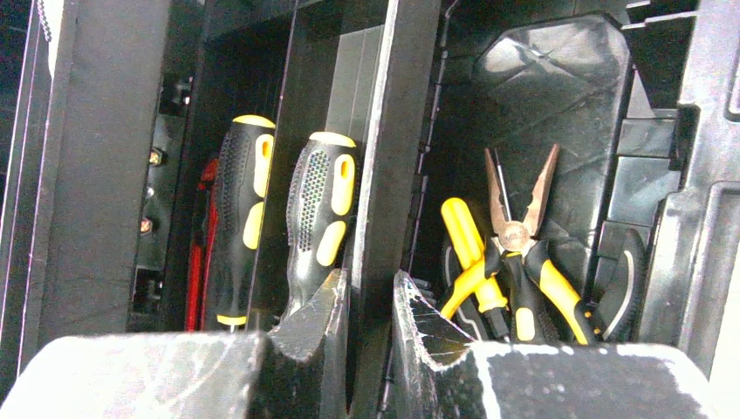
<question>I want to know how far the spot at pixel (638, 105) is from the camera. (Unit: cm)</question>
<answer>Approximately 21.1 cm.</answer>
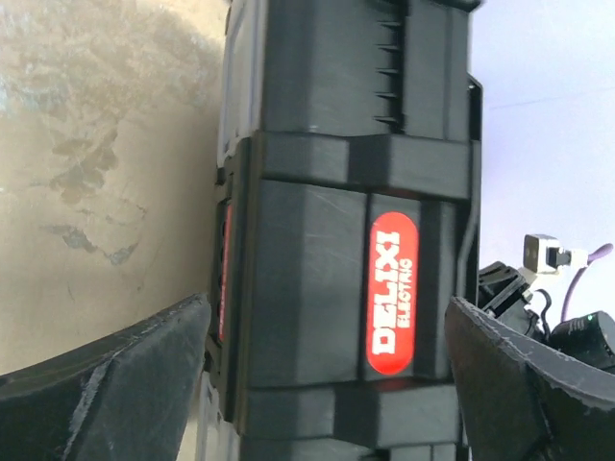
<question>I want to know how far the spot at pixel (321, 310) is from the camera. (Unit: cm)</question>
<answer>Approximately 20.3 cm.</answer>
